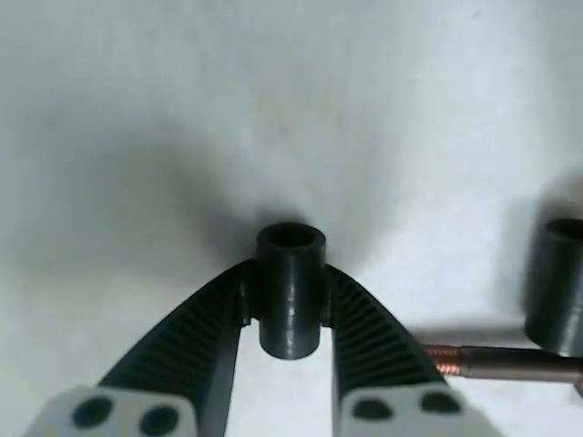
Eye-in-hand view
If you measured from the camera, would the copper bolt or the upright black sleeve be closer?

The closer one is the upright black sleeve.

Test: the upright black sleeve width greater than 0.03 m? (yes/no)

no

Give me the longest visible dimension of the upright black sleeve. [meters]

My estimate is 0.04 m.

